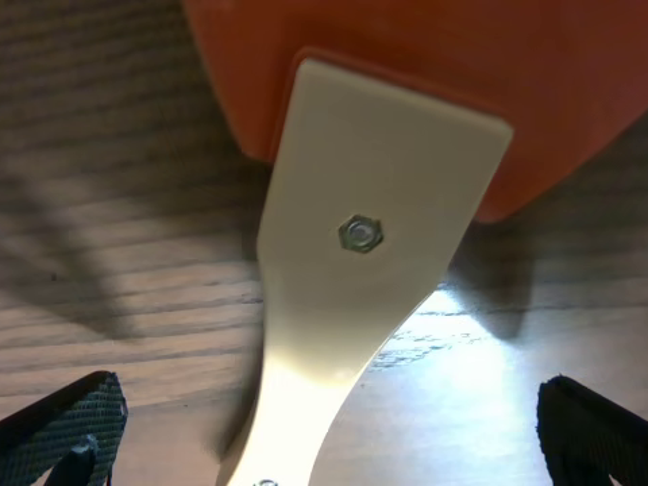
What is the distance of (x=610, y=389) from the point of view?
11.4cm

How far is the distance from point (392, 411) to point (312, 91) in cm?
9.0

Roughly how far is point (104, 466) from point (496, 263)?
0.306ft

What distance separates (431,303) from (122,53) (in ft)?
0.27

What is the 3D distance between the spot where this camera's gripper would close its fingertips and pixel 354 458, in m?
0.05

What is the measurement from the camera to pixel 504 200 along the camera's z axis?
76 mm

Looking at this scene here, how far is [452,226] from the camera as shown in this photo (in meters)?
0.07

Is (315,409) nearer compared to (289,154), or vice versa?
(289,154)

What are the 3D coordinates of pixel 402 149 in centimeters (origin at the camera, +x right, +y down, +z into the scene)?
(1.2, -1.5, 6.9)

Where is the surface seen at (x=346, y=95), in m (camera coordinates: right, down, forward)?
(0.003, -0.022, 0.066)

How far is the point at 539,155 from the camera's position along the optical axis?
0.236 ft

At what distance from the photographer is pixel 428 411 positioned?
11.9cm

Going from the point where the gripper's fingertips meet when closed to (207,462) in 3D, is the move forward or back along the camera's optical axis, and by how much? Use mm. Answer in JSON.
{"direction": "forward", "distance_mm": 36}

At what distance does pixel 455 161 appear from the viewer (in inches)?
2.73

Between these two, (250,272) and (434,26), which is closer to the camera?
(434,26)

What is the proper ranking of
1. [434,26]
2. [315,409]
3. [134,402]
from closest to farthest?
[434,26], [315,409], [134,402]

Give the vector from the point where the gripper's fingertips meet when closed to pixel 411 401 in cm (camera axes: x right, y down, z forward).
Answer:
(2.3, 0.9, 2.2)

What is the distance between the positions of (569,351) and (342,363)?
0.198 ft

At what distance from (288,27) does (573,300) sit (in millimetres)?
86

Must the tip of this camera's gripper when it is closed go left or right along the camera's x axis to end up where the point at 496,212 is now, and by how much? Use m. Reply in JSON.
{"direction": "right", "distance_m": 0.030}

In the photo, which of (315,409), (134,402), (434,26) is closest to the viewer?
(434,26)

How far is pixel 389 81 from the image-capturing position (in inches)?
2.60

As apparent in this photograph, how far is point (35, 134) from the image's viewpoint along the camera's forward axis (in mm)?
87

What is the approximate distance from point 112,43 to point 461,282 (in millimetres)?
85

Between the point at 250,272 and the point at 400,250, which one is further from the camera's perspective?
the point at 250,272

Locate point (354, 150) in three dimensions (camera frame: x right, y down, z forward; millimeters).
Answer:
(5, -15, 69)

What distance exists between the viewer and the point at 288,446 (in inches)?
4.05
